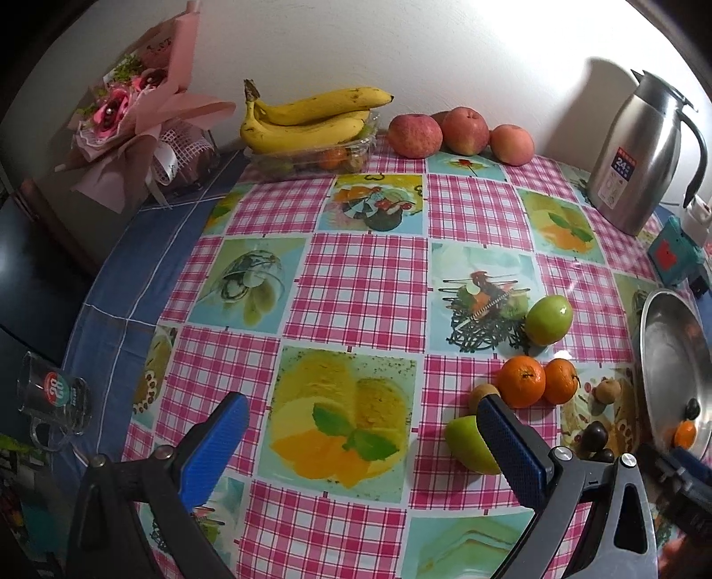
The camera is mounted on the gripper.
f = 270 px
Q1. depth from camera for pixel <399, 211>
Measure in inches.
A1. 11.6 inches

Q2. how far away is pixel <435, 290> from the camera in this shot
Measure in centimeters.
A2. 24.6 centimeters

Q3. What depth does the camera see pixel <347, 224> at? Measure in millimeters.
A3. 292 millimeters

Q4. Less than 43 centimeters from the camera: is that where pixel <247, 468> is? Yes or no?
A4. Yes

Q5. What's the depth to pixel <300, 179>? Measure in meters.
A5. 0.352 meters

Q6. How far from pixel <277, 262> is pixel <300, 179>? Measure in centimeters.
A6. 15.5 centimeters

